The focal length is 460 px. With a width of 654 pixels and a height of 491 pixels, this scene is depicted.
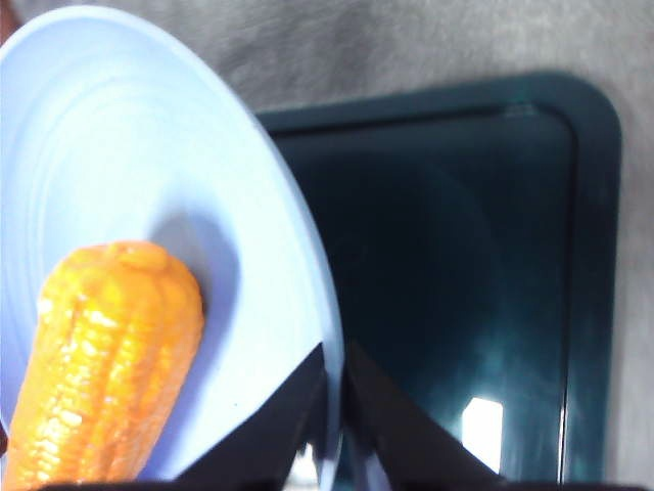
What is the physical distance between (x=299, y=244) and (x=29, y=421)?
0.11 metres

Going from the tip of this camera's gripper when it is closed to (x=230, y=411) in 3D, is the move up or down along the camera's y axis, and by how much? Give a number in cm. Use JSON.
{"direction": "down", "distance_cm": 2.7}

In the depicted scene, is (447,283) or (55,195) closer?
(447,283)

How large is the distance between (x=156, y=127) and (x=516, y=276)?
13.3 centimetres

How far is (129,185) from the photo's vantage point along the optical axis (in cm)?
17.3

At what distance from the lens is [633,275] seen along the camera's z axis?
0.480 feet

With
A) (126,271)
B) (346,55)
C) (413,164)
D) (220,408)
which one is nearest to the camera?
(126,271)

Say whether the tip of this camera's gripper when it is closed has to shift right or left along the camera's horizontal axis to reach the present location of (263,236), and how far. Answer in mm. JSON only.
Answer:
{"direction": "left", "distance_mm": 23}

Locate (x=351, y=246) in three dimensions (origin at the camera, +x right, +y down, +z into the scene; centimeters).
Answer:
(0.7, 0.1, 19.5)

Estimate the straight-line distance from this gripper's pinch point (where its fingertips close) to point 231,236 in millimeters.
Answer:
53

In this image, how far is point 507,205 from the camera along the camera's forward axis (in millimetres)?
164

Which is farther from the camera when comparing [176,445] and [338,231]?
[338,231]

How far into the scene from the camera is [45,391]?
0.13 metres

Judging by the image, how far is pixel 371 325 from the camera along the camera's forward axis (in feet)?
0.62

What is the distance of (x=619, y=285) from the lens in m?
0.15

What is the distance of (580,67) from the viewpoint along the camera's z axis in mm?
156

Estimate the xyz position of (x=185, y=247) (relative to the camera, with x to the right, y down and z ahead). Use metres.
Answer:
(-0.052, 0.001, 0.161)

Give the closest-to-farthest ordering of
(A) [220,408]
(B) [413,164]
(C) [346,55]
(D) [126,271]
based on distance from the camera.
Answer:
(D) [126,271] → (A) [220,408] → (B) [413,164] → (C) [346,55]

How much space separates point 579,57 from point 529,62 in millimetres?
16

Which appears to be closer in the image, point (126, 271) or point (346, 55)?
point (126, 271)

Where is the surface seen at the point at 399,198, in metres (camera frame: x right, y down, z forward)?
(0.026, -0.018, 0.185)

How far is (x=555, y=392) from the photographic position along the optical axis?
6.05 inches

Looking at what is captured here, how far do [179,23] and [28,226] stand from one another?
0.14 metres

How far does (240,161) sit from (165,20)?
184 millimetres

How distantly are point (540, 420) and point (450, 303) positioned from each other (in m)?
0.05

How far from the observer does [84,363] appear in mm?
128

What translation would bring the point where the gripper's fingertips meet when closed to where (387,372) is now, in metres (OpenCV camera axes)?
(0.020, 0.022, 0.062)
